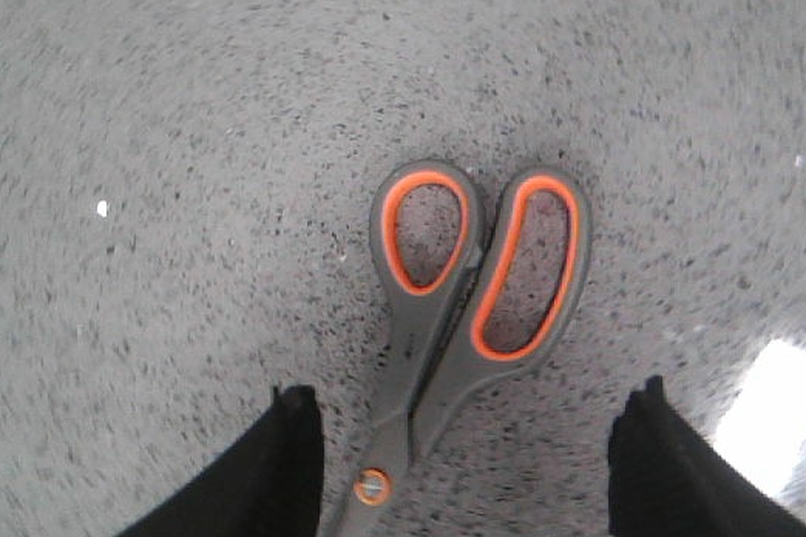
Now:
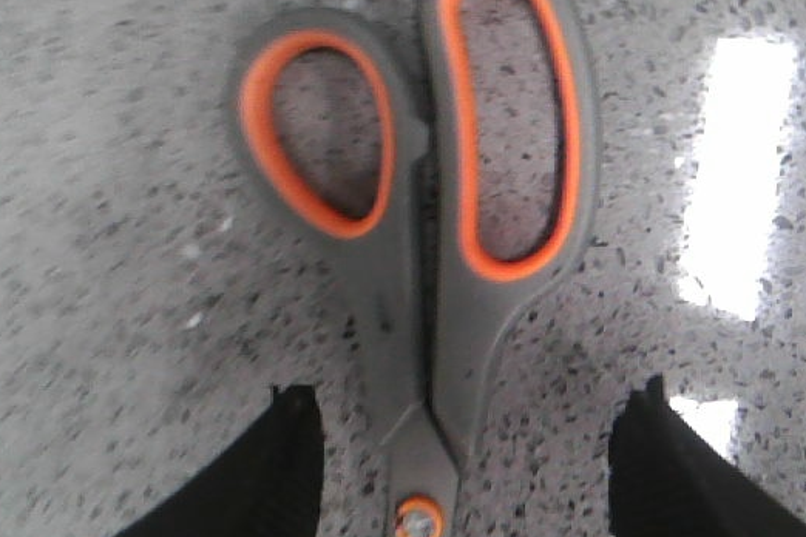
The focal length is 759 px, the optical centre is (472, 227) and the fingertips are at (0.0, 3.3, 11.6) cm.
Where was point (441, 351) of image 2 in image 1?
[432, 385]
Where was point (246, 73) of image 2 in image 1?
[394, 181]
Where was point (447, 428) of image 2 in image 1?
[415, 432]
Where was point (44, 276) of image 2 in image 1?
[225, 241]
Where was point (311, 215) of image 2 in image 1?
[394, 272]
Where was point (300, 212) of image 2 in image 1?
[387, 269]
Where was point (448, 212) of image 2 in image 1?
[472, 305]
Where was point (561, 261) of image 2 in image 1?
[523, 362]
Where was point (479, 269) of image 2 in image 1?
[475, 345]
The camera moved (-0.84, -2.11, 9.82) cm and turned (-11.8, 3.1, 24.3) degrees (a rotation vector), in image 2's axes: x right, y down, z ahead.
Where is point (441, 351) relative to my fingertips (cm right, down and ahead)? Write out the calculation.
In image 1: (432, 385)
Lens distortion: small
With the camera's turn undone = (432, 385) rotated by (11.8, -3.1, -24.3) degrees = (428, 242)
Parallax in y = 242 - 351 = -109 px
Pixels from centre = 242 - 227 = 15 px
Depth = (focal length × move down - pixels from centre × move ahead) / parallax = (759 × (-2.11) - 15 × 9.82) / (-109) = (-1601.49 - 147.3) / (-109) = -1748.79 / (-109) = 16.0 cm
Right of the camera = (x - centre x) × depth / focal length = (441 - 472) × 16.0 / 759 = -0.7 cm
Down from the camera = (y - centre y) × depth / focal length = (351 - 227) × 16.0 / 759 = 2.6 cm
Offset = (right, down, depth) - fingertips = (-0.7, 2.6, 16.0) - (0.0, 3.3, 11.6) = (-0.7, -0.7, 4.4) cm
Between the fingers? no
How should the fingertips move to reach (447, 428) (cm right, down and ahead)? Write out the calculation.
In image 1: (415, 432)
Lens distortion: small
With the camera's turn undone = (415, 432) rotated by (11.8, -3.1, -24.3) degrees = (432, 289)
Parallax in y = 289 - 428 = -139 px
Pixels from centre = 289 - 227 = 62 px
Depth = (focal length × move down - pixels from centre × move ahead) / parallax = (759 × (-2.11) - 62 × 9.82) / (-139) = (-1601.49 - 608.84) / (-139) = -2210.33 / (-139) = 15.9 cm
Right of the camera = (x - centre x) × depth / focal length = (447 - 472) × 15.9 / 759 = -0.5 cm
Down from the camera = (y - centre y) × depth / focal length = (428 - 227) × 15.9 / 759 = 4.2 cm
Offset = (right, down, depth) - fingertips = (-0.5, 4.2, 15.9) - (0.0, 3.3, 11.6) = (-0.5, 0.9, 4.3) cm
Between the fingers? no
